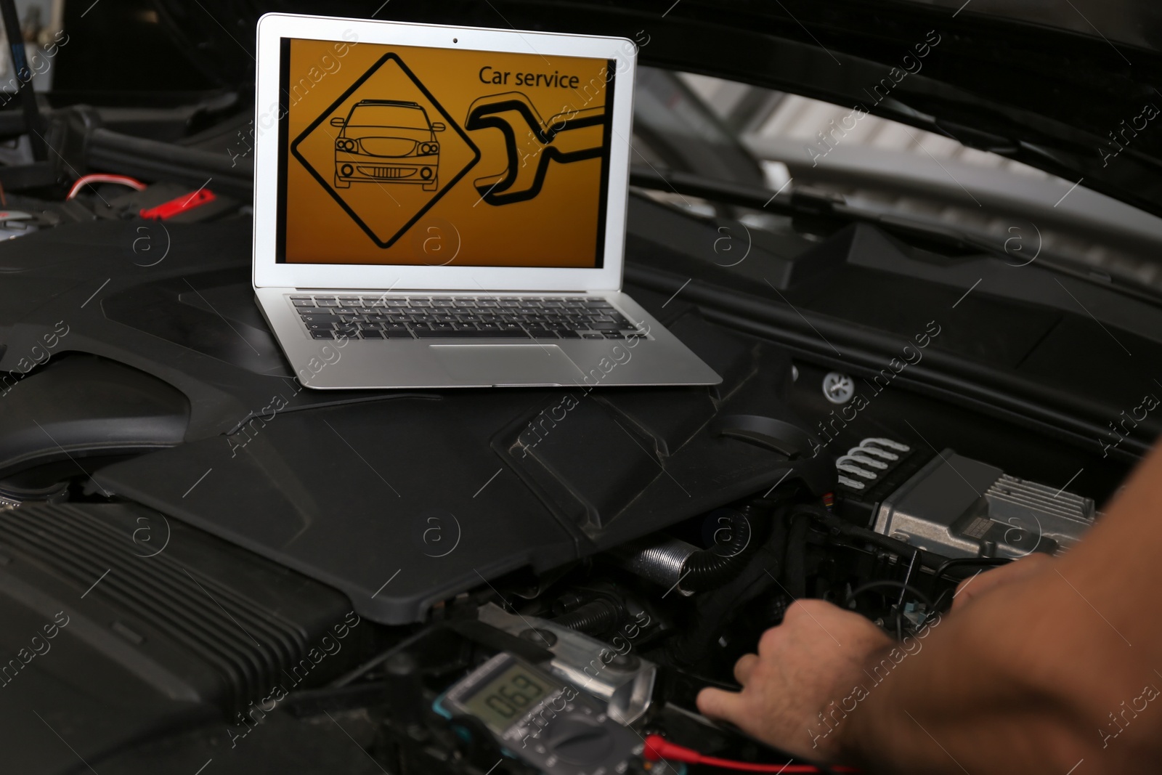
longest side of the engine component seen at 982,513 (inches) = 6
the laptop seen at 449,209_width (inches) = 13
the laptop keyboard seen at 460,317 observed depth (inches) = 44
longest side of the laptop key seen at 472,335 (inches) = 3
